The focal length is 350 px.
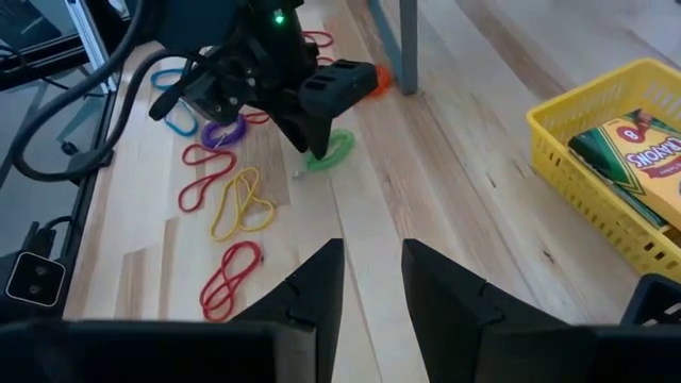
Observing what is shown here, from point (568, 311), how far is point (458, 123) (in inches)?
7.52

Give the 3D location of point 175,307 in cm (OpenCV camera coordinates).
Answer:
(-14.5, 10.1, 30.1)

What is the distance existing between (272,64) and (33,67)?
56.6cm

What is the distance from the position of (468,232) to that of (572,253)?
0.247ft

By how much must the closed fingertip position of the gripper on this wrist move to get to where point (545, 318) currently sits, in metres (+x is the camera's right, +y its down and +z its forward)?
(0.025, 0.003, -0.049)

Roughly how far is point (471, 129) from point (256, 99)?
0.21 metres

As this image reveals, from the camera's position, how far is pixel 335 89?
253mm

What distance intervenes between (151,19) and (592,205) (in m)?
0.31

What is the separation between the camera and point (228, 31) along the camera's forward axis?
7.96 inches

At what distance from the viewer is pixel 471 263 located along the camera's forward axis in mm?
269

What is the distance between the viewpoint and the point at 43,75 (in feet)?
1.92

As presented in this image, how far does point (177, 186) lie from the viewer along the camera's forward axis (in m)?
0.38

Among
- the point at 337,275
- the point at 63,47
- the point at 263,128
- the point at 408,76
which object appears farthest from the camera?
the point at 63,47

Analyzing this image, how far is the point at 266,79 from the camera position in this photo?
27.9 centimetres

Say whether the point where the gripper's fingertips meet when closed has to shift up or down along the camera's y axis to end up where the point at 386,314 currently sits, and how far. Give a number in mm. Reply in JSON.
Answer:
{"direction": "down", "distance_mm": 74}

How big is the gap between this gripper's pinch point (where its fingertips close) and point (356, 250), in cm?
18.9

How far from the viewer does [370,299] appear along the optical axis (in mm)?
271

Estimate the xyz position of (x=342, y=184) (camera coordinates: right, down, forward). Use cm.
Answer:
(0.1, -0.8, 33.6)

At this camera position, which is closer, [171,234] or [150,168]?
[171,234]

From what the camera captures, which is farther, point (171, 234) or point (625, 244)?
point (171, 234)

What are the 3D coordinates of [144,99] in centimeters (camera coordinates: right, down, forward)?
(-27.8, -13.3, 48.4)

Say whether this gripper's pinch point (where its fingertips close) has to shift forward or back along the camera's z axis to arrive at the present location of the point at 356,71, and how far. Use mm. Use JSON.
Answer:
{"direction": "forward", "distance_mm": 150}

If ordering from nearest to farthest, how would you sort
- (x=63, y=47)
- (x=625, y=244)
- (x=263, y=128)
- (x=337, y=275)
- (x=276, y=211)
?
(x=337, y=275), (x=625, y=244), (x=276, y=211), (x=263, y=128), (x=63, y=47)

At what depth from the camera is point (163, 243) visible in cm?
34.3

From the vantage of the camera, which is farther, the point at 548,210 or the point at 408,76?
the point at 408,76

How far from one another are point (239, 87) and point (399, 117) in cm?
17.0

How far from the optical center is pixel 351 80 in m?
0.25
